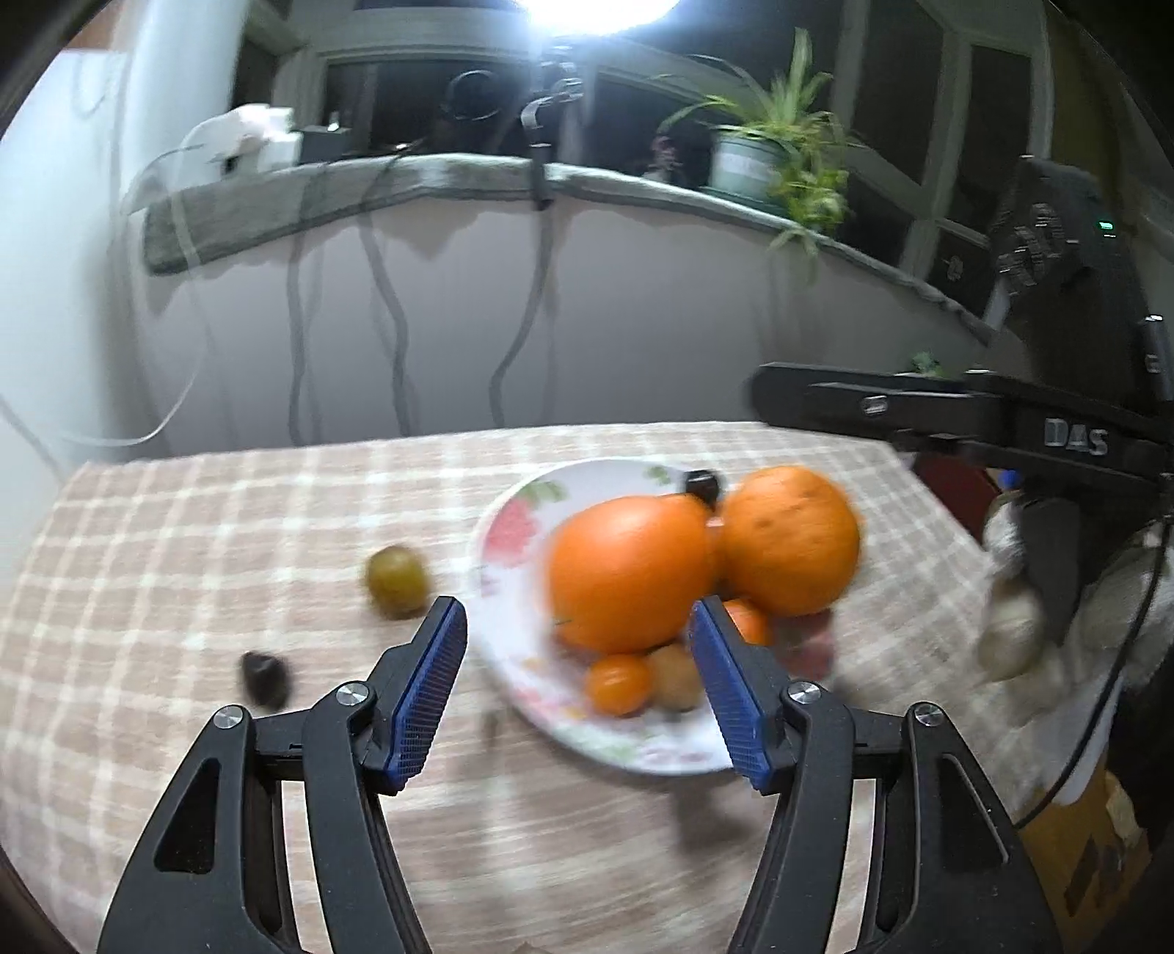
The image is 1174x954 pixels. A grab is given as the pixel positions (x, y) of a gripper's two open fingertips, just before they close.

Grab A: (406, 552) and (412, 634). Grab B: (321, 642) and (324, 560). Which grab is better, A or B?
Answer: A

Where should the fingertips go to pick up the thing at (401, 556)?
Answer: [[366, 654], [436, 543]]

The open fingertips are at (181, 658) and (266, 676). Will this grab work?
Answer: No

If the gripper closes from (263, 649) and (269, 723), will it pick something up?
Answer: Yes

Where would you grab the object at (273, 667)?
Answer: [[235, 713], [302, 650]]

